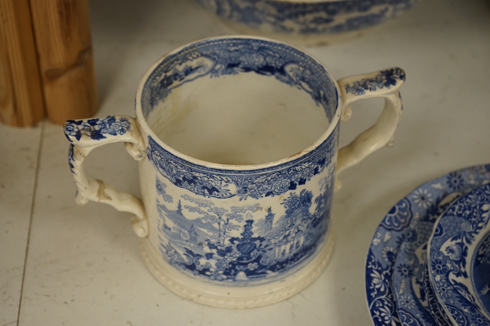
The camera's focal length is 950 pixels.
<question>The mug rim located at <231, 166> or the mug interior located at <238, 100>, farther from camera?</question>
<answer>The mug interior.</answer>
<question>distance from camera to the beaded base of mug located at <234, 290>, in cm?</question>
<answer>Approx. 59.2 centimeters.</answer>
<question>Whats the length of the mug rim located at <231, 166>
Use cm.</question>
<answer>Approx. 11.6 centimeters.</answer>
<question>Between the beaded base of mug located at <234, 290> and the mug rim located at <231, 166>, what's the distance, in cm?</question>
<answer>Approx. 10.5 centimeters.</answer>
